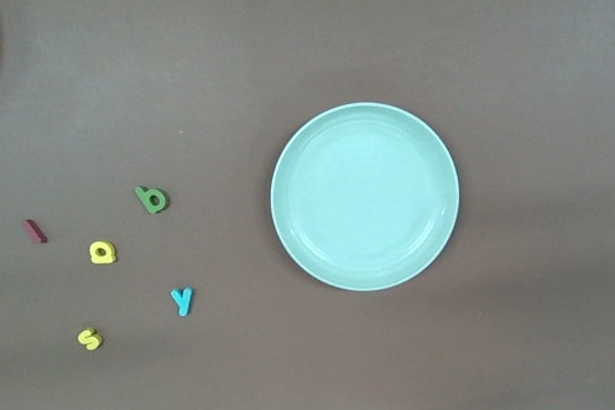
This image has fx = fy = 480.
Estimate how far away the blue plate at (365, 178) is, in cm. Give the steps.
Actual size ~ 19.8 cm
Opposite edges: (365, 103), (365, 290)
Size in pixels = 290 - 103 = 187 px
Distance = focal length * actual size / size in pixels = 480 * 19.8 / 187 = 50.8 cm
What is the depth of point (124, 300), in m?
0.561
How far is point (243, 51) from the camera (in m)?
0.482
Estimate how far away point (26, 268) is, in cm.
54.6
